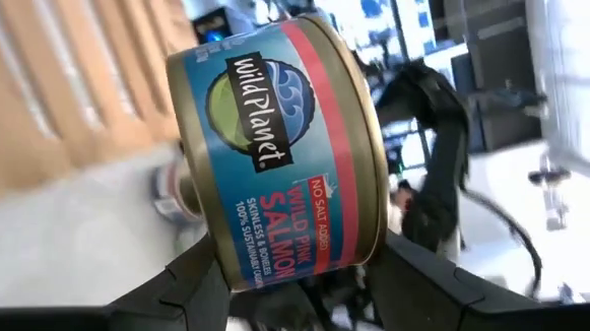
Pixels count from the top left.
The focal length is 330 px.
how wide the tin at (x=277, y=120) is? Answer in centimetres. No need to be exact. Use a full sentence. In reality, the tin at (x=277, y=120) is 4 cm wide.
What's the physical length of the tin at (x=277, y=120)? Answer in centimetres. No need to be exact. Use a full sentence. The longest measurement of the tin at (x=277, y=120) is around 7 cm.
